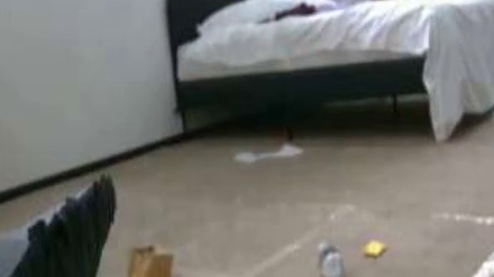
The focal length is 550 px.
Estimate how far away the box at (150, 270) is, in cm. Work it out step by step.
Real size ≈ 12.8 cm
Edge pixels: (130, 268), (172, 273)
Size in the image = √((172 − 130)² + (273 − 268)²) = 42 px
Distance = focal length × real size ÷ size in the image = 550 × 12.8 ÷ 42 = 167.6 cm
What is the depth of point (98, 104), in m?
3.414
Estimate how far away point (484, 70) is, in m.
3.092
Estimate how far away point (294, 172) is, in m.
2.662
